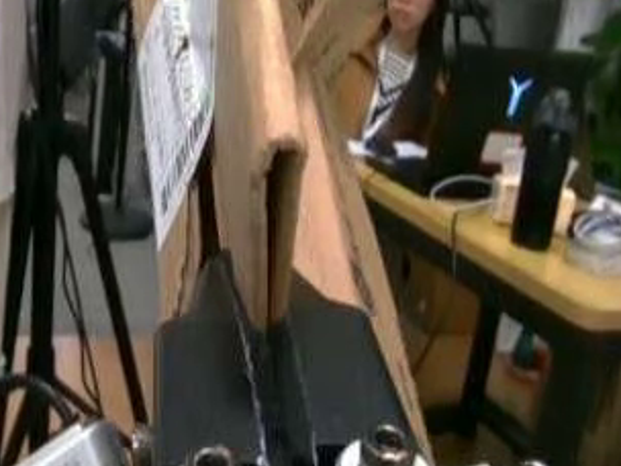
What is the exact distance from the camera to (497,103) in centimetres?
155.1

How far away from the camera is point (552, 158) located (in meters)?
1.278

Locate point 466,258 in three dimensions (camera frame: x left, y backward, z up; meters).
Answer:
(-0.287, -1.335, -0.039)

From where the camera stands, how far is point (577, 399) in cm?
113.1

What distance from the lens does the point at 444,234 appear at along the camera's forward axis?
1.389 m

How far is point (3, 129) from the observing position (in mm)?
749

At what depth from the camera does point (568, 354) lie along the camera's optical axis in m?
1.131

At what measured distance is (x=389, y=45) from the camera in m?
2.172

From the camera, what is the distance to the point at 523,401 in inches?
108.02

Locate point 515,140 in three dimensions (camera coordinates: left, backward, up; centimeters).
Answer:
(-44.6, -160.9, 15.2)

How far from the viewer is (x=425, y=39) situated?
216.0cm

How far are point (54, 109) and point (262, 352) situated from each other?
31.64 inches

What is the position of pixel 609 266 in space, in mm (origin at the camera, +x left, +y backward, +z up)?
(-507, -1266, -47)
